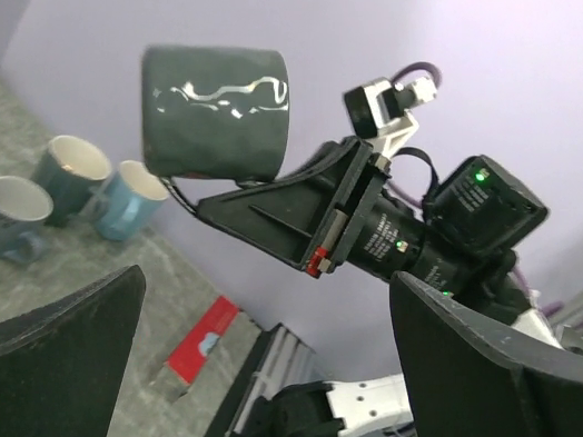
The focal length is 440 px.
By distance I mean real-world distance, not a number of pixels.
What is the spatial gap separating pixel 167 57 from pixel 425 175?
52.9cm

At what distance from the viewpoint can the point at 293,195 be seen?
0.979 feet

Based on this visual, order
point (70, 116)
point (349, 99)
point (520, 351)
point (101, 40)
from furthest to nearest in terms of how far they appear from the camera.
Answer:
point (70, 116), point (101, 40), point (349, 99), point (520, 351)

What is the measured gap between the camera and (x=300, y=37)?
2.211ft

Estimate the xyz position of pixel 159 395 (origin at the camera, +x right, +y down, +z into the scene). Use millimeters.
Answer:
(-168, 225, 544)

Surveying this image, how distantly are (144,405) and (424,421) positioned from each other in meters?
0.49

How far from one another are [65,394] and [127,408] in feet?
1.53

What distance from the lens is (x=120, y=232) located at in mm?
654

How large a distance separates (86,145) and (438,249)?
1.673 feet

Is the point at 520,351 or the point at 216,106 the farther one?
the point at 216,106

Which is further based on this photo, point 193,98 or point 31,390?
point 193,98

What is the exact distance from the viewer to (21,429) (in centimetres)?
8.0

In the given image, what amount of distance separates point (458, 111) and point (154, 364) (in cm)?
57.2

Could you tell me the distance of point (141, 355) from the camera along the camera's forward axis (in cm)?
56.7

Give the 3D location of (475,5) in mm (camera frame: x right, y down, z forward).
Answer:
(260, -302, 621)

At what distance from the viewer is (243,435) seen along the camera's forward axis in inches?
22.16

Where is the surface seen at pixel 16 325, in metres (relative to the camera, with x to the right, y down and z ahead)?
(-0.059, 0.023, 0.091)

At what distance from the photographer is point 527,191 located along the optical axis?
0.30m

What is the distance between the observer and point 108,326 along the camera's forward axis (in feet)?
0.39

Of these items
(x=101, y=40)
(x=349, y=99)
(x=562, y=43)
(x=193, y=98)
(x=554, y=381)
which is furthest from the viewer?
(x=101, y=40)

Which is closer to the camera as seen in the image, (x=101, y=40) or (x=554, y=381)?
(x=554, y=381)

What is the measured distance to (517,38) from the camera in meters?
0.62

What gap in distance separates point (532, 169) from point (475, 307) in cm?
42.4
